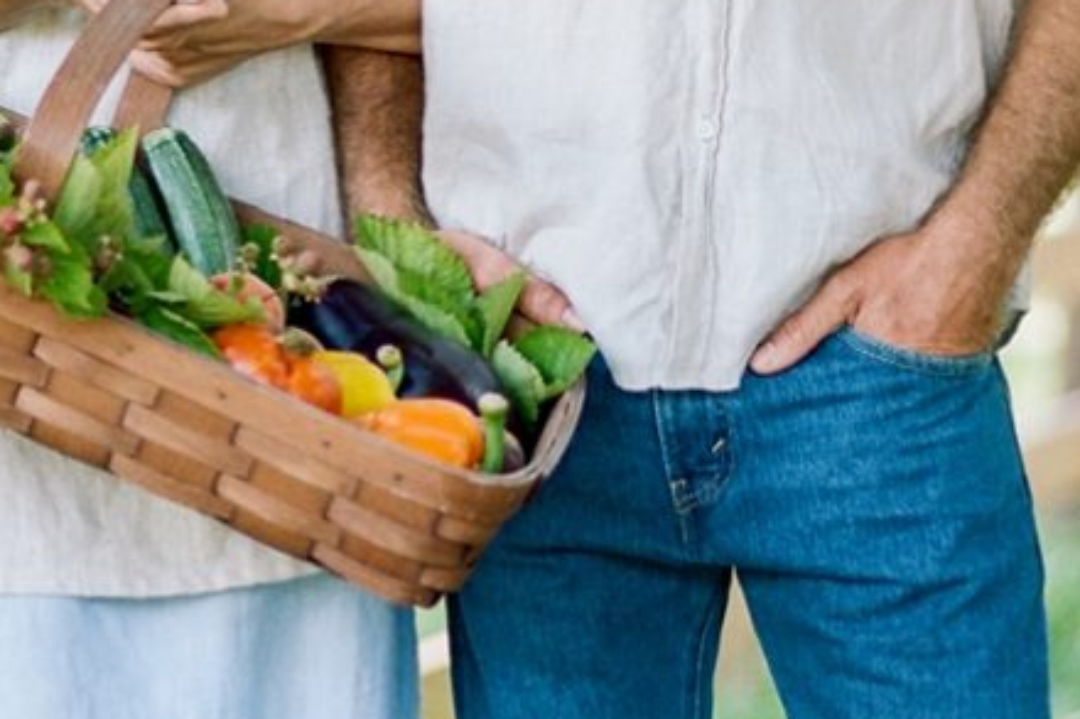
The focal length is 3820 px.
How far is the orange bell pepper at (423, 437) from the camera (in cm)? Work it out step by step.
Opposite edges: (358, 417), (488, 451)
True size: about 9.3 cm
Apparent size = sqrt((488 - 358)^2 + (451 - 417)^2) = 134 px
Depth = focal length * true size / apparent size = 3820 * 9.3 / 134 = 265.1 cm
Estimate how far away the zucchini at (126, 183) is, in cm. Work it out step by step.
Opposite edges: (117, 128), (117, 251)
True size: about 9.3 cm
Apparent size = 251 - 128 = 123 px
Depth = focal length * true size / apparent size = 3820 * 9.3 / 123 = 288.8 cm
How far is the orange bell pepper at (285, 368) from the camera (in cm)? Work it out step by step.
Opposite edges: (214, 333), (341, 392)
True size: about 9.8 cm
Apparent size = sqrt((341 - 214)^2 + (392 - 333)^2) = 140 px
Depth = focal length * true size / apparent size = 3820 * 9.8 / 140 = 267.4 cm
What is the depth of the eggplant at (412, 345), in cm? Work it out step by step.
Opposite edges: (318, 293), (481, 406)
True size: about 14.6 cm
Apparent size = sqrt((481 - 318)^2 + (406 - 293)^2) = 198 px
Depth = focal length * true size / apparent size = 3820 * 14.6 / 198 = 281.7 cm
